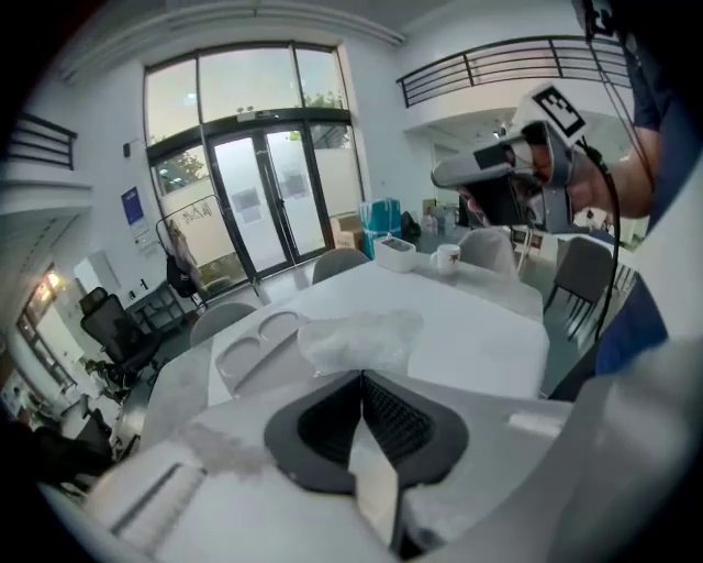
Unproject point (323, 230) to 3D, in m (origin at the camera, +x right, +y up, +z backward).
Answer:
(-0.609, 1.042, -2.948)

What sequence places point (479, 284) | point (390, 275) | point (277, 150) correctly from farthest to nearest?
point (277, 150), point (390, 275), point (479, 284)

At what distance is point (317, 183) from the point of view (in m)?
2.551

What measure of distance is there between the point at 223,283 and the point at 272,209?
4.706 ft

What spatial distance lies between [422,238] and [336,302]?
3.200m

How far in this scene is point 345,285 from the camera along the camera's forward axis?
56.2 centimetres

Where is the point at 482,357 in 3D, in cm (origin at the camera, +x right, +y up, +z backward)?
(23.9, -13.5, -25.5)

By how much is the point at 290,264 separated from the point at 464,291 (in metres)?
2.880

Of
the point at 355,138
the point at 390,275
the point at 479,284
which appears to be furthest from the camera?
the point at 355,138

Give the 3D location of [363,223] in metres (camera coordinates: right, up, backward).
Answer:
(0.099, 0.926, -2.348)

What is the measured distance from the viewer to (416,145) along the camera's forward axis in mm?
2910

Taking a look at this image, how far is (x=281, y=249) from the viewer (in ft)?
8.736

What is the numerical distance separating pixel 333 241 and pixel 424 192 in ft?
8.334

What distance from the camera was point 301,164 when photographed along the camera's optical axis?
90.21 inches

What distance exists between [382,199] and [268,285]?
83.57 inches

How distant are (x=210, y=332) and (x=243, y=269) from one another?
7.853 ft

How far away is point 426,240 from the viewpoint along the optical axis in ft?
10.005

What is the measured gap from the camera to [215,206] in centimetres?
181.0

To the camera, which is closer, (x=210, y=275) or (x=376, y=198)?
(x=210, y=275)

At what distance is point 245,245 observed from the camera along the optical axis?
90.48 inches

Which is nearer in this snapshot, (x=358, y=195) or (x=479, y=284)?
(x=479, y=284)

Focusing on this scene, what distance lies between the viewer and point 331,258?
2.601 feet
